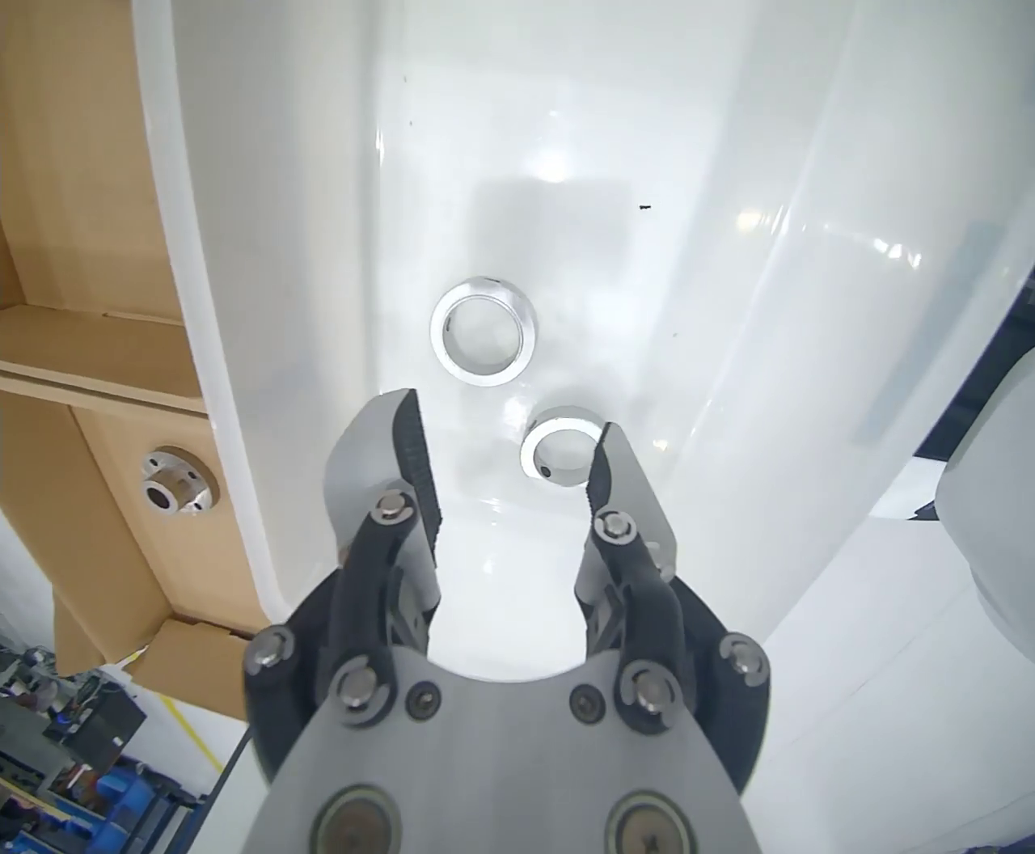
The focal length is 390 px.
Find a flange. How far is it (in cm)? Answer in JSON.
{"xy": [171, 489], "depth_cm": 25.0}
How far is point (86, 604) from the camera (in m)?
0.301
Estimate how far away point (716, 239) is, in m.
0.157
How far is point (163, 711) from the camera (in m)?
2.442
